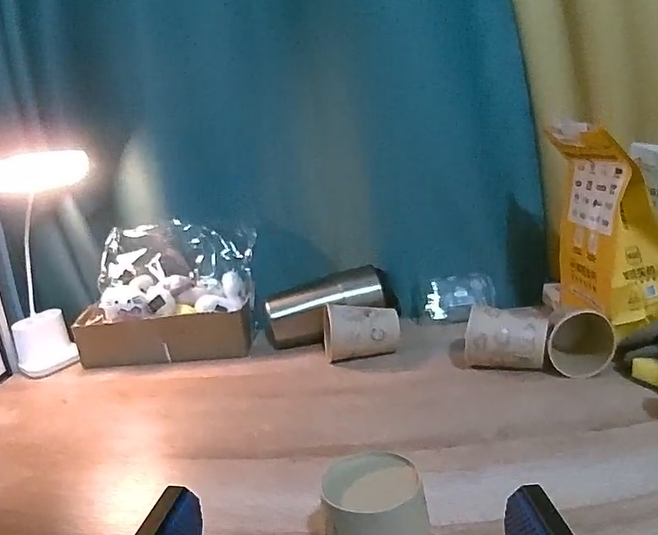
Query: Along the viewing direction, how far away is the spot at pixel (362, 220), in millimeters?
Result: 716
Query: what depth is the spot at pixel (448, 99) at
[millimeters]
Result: 662
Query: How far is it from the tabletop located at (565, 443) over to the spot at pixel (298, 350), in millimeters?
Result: 368
